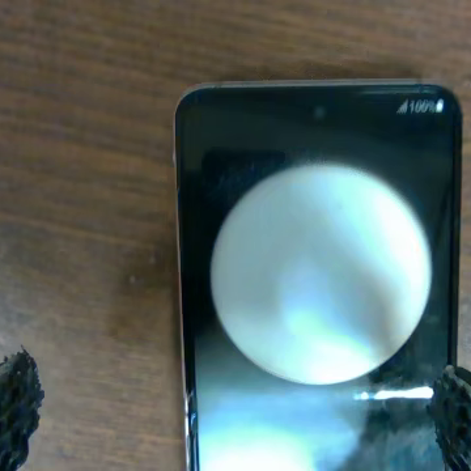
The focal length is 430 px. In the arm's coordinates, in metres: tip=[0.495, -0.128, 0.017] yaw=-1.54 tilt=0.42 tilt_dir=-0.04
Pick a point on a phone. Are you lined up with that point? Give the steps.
Phone: pixel (317, 161)
Where the gripper would land: (238, 362)
Offset right in the picture ~ 0.019 m
Offset up in the picture ~ 0.052 m
Picture right, in the arm's axes = (cos(yaw), sin(yaw)) = (cos(-1.54), sin(-1.54)) = (0.031, -1.000)
Picture up, in the arm's axes = (-sin(yaw), cos(yaw)) = (1.000, 0.031)
Move = offset right * picture right + offset up * picture up = 0.019 * (0.031, -1.000) + 0.052 * (1.000, 0.031) = (0.053, -0.017) m
New position = tip + move = (0.495, -0.128) + (0.053, -0.017) = (0.548, -0.145) m
Distance to move = sqrt(0.053**2 + (-0.017)**2) = 0.056 m
Lined up (within 0.02 m)? 0.056 >= 0.02, so no
